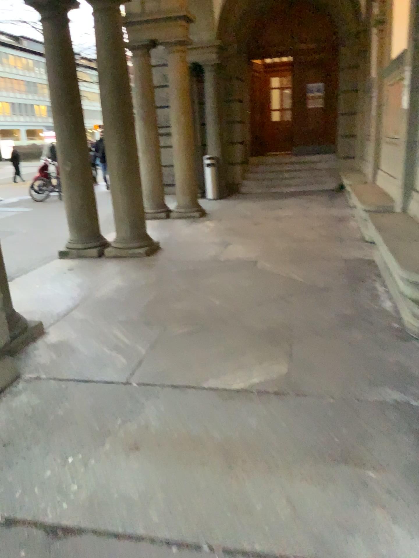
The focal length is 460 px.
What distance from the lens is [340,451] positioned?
216 cm

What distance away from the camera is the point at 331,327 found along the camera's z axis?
343cm

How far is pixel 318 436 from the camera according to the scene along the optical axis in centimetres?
227

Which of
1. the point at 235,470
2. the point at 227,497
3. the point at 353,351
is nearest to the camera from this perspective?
the point at 227,497

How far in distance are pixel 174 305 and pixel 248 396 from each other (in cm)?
160

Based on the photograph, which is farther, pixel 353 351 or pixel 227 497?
pixel 353 351

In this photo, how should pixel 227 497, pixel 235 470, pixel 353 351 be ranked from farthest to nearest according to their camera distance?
pixel 353 351
pixel 235 470
pixel 227 497

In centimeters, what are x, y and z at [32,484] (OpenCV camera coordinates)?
(-79, 94, 207)

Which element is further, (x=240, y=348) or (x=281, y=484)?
(x=240, y=348)

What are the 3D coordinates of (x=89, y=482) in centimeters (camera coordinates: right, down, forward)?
(-53, 93, 207)

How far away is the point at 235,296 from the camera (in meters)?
4.18

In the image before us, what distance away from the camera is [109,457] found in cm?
221

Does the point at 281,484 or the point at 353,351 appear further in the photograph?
the point at 353,351

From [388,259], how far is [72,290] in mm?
2975

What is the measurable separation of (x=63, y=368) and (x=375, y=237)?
2.79 m

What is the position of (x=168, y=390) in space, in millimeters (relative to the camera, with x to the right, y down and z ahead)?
(-240, 696, 2746)

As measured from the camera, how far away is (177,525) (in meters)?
1.81

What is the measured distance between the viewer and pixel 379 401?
8.22ft

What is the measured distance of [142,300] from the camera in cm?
423

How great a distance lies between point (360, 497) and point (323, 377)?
932mm

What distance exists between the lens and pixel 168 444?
2.28 metres

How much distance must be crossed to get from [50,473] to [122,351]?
121 centimetres

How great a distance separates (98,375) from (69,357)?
1.21 ft
